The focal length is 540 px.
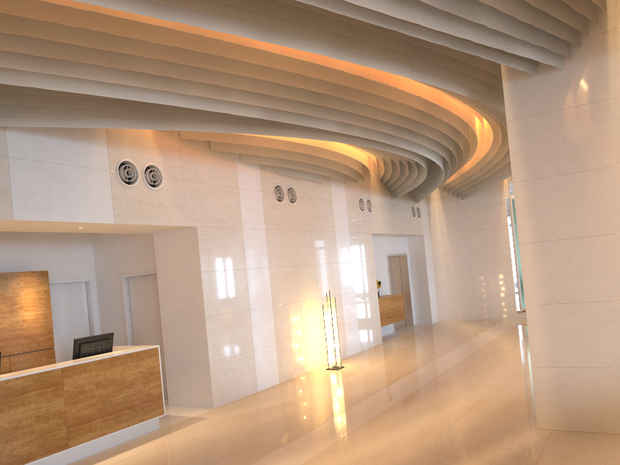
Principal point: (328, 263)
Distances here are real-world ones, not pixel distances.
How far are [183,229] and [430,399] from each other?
418cm

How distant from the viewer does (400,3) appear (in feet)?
12.4

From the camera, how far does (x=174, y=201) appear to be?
7.33 metres

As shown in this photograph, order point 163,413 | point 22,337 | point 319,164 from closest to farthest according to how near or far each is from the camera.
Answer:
point 163,413, point 22,337, point 319,164

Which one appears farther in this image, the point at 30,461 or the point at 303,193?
the point at 303,193

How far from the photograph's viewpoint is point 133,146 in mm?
6813

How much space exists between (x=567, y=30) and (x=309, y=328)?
21.5 feet

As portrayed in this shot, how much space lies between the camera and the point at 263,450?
5.55 meters

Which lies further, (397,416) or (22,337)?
(22,337)

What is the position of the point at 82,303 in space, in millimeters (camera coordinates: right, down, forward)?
(-4116, 672, 8985)

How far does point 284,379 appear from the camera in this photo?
30.0 ft

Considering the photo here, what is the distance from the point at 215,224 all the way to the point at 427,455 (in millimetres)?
4641

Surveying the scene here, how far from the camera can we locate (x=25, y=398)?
5.36 m

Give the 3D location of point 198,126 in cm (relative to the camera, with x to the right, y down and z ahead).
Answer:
(-148, -155, 608)

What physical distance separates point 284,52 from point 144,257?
15.0 ft

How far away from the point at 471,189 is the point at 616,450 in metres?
10.4

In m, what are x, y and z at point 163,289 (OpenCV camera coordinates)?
(-2.47, 0.38, 8.04)

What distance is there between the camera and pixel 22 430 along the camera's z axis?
17.4ft

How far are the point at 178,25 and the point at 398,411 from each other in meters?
4.81

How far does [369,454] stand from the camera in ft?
16.9

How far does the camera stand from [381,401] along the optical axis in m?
7.11

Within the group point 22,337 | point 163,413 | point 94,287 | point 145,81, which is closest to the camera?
point 145,81

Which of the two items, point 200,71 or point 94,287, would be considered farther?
point 94,287
